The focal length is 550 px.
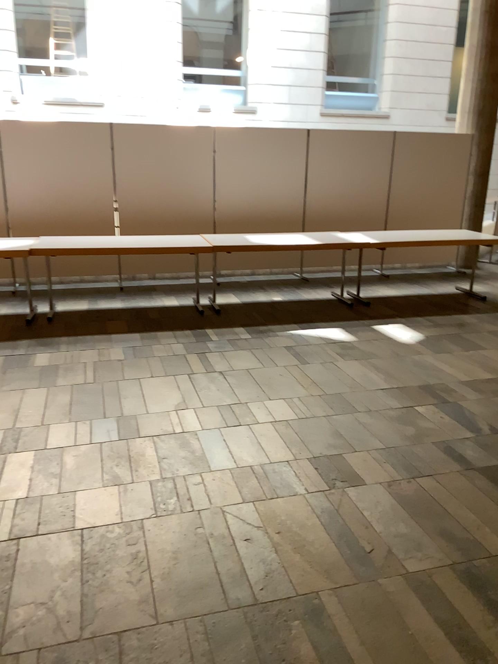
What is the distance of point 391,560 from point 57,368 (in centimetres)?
286

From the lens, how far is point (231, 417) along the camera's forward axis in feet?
11.2

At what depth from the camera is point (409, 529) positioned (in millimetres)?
2387

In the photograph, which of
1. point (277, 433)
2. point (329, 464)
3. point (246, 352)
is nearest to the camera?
point (329, 464)

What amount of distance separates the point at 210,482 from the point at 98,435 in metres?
0.81

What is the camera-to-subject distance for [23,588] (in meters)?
2.04

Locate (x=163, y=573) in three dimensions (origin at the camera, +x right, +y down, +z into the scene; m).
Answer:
(-0.33, 0.96, 2.12)

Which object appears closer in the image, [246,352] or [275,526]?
[275,526]

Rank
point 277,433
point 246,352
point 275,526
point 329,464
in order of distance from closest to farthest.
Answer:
point 275,526 < point 329,464 < point 277,433 < point 246,352

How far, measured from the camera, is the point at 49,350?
14.9 ft

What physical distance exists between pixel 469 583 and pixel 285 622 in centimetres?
74

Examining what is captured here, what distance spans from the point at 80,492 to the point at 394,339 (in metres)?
3.19

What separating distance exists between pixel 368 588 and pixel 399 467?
93 cm

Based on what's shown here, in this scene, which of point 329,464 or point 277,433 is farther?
point 277,433

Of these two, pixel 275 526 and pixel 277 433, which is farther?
pixel 277 433

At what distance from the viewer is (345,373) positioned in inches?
163

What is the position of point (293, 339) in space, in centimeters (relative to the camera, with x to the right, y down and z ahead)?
(40, 13, 490)

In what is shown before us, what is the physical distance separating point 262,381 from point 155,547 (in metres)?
1.85

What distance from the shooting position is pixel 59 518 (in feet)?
7.97

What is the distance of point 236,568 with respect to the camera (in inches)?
84.7

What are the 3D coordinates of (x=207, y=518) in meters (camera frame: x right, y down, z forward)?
(-0.18, 0.86, 2.45)

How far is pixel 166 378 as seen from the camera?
399cm

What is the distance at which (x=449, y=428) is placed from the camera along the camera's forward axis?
3326mm
